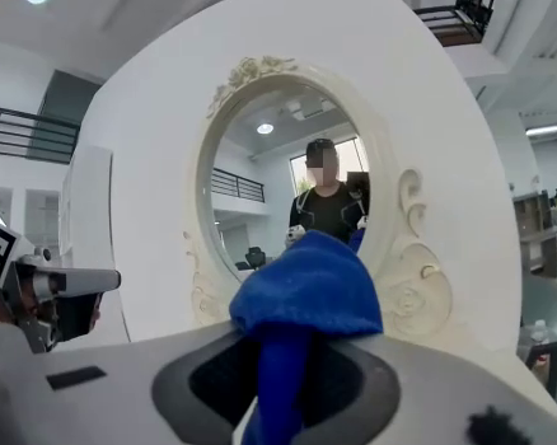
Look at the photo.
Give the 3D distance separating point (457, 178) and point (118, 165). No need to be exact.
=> Best guess: 153 cm.
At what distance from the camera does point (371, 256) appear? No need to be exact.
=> It's about 32 cm away.
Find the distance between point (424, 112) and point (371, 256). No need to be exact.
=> It comes to 31 cm.
